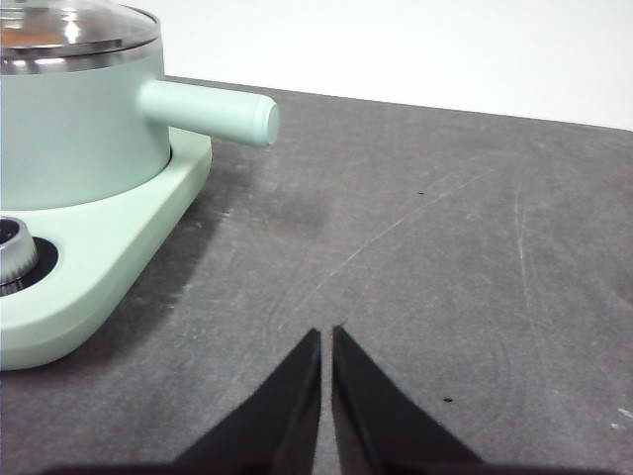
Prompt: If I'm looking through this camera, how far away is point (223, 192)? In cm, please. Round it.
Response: 42 cm

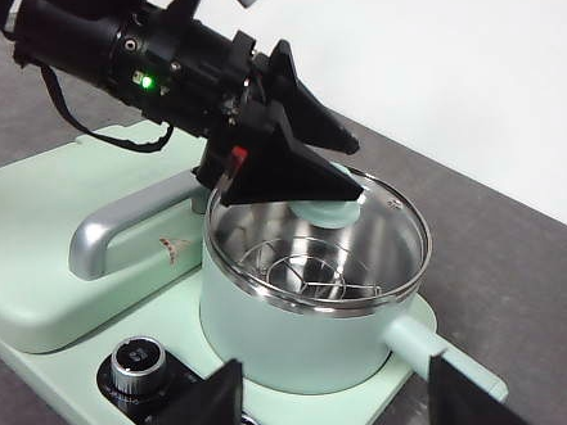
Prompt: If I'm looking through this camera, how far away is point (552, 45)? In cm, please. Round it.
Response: 65 cm

